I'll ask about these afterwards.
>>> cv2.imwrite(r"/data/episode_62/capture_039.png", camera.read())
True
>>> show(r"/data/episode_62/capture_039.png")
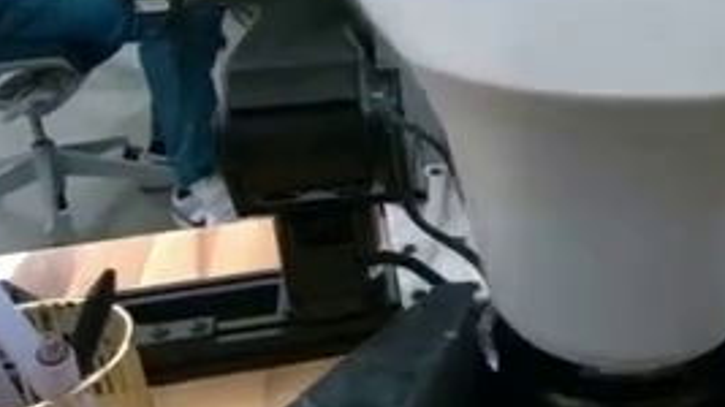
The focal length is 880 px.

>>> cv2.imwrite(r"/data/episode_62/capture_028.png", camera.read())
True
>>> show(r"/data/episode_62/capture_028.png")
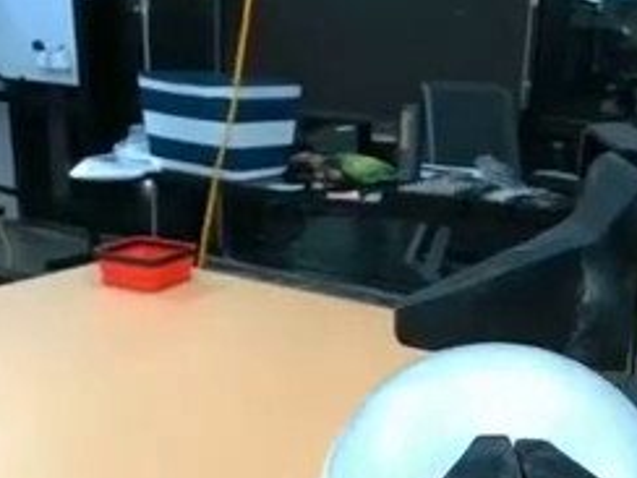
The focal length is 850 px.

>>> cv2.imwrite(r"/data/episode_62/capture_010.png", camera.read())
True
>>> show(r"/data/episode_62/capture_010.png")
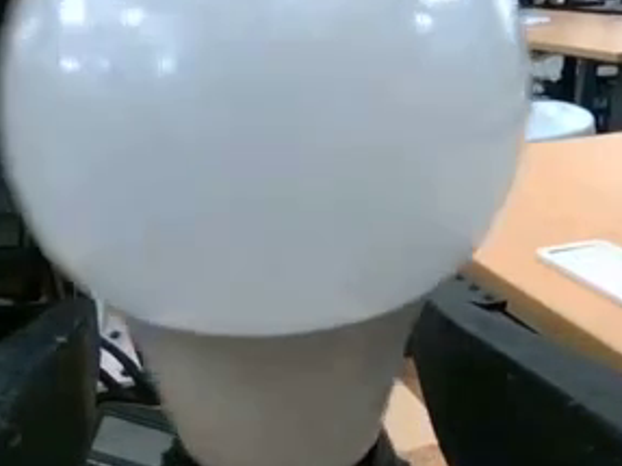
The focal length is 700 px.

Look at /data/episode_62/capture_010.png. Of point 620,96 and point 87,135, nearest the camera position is point 87,135.
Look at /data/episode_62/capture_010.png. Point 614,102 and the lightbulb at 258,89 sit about 275.8 centimetres from each other.
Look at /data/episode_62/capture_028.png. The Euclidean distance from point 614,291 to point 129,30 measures 350.8 centimetres.
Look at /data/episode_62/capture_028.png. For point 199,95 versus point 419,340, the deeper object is point 199,95.
